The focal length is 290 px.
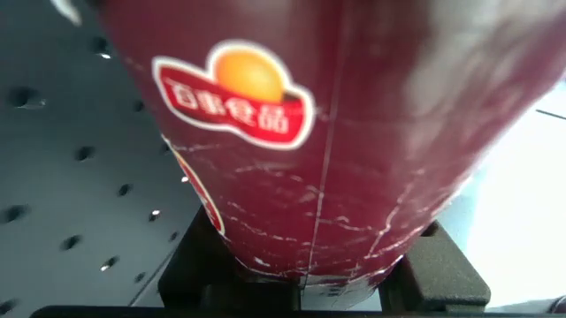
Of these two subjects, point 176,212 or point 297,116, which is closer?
point 297,116

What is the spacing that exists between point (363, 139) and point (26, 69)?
81mm

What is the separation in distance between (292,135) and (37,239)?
9.3 centimetres

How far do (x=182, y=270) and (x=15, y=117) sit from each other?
5.5 cm

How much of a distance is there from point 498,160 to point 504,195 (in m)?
0.035

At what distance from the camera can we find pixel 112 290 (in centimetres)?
11.9

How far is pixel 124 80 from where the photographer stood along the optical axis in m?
0.092

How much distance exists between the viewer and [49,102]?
0.075 m

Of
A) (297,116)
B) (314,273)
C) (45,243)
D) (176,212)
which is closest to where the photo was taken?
(297,116)

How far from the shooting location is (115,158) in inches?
3.90

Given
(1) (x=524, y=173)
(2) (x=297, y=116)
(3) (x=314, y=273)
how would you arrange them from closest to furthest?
(2) (x=297, y=116), (3) (x=314, y=273), (1) (x=524, y=173)

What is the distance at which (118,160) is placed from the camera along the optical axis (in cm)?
10.0

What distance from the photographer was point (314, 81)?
0.032m

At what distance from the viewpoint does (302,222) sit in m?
0.051

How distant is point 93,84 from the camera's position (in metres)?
0.083

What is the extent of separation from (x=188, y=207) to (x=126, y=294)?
0.047 meters

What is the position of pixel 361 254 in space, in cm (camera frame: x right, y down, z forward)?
(1.6, 1.9, 6.0)

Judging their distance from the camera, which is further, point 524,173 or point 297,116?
point 524,173

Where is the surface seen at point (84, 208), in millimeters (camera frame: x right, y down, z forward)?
(-66, 16, 95)

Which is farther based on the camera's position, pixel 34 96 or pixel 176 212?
pixel 176 212

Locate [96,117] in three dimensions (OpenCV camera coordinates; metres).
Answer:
(-0.057, -0.013, 0.088)

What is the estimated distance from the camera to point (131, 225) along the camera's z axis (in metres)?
0.116

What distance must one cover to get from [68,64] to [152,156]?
0.149 feet
